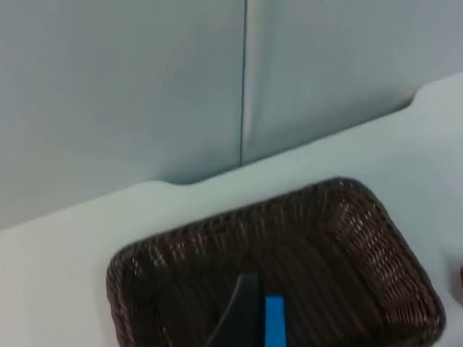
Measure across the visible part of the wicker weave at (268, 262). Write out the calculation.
Physical size ≈ 30.1 cm
Edges: (111, 262), (417, 262)
Size in pixels = 417 − 111 = 306 px
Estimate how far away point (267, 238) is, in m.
0.499
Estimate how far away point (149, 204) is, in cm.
55.2
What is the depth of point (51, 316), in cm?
47.9
